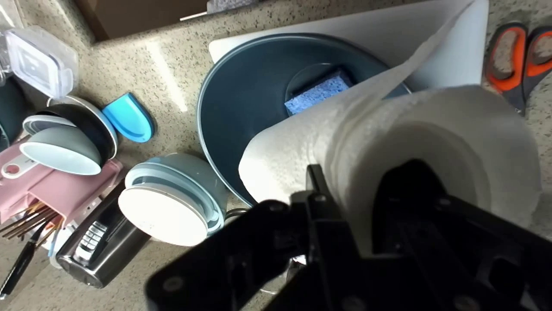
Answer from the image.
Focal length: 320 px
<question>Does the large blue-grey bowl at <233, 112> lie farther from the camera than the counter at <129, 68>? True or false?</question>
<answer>False.</answer>
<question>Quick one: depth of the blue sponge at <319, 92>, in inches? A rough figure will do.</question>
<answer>Approximately 17 inches.</answer>
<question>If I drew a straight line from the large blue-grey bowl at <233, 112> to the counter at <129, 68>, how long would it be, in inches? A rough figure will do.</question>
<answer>Approximately 11 inches.</answer>
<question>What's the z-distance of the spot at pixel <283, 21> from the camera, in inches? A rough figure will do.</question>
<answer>Approximately 17 inches.</answer>
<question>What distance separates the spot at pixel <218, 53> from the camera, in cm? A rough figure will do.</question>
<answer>Approximately 49 centimeters.</answer>
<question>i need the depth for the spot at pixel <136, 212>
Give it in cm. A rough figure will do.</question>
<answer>Approximately 60 centimeters.</answer>
